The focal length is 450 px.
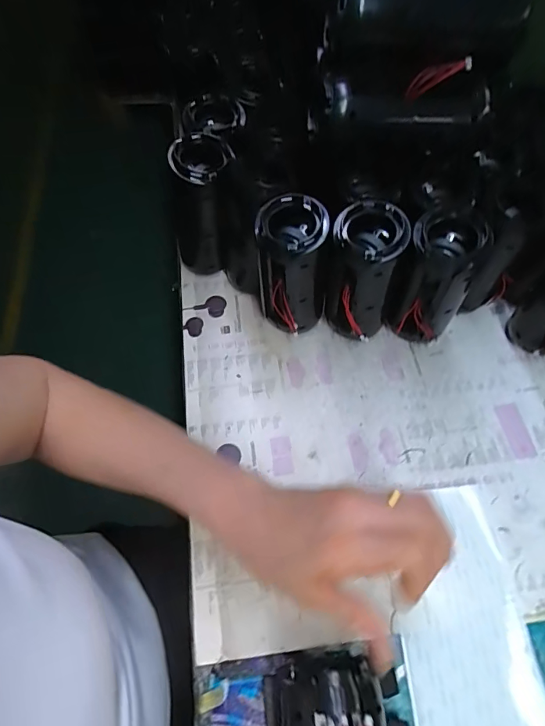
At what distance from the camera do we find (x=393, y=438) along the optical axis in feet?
1.39

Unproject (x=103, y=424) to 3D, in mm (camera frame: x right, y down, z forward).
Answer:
(-135, 49, 357)

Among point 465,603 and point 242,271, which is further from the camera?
point 242,271

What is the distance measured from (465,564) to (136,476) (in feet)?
0.88

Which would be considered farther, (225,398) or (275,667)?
(225,398)

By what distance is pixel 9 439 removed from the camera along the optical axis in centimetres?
35.2

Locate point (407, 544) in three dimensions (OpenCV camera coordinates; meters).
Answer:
(0.079, 0.107, 0.262)

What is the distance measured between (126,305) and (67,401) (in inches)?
28.20

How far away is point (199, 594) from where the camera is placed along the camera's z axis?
14.07 inches

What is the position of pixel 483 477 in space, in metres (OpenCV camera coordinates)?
(0.191, 0.104, 0.404)

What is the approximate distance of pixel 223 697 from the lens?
0.32 metres

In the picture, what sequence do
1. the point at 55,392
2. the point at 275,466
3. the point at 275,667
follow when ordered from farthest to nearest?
the point at 275,466 → the point at 55,392 → the point at 275,667

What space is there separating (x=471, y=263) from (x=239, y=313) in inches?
9.66

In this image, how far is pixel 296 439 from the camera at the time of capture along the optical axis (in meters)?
0.42

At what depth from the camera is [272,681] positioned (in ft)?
1.08

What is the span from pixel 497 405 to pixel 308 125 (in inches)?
12.60

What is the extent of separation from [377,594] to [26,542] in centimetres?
25.7

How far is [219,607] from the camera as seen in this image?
352 mm

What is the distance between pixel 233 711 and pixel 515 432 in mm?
336

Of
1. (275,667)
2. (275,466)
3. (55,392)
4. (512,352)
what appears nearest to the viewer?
(275,667)

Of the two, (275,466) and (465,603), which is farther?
(275,466)

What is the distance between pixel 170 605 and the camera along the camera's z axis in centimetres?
56.0

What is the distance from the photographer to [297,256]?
364mm
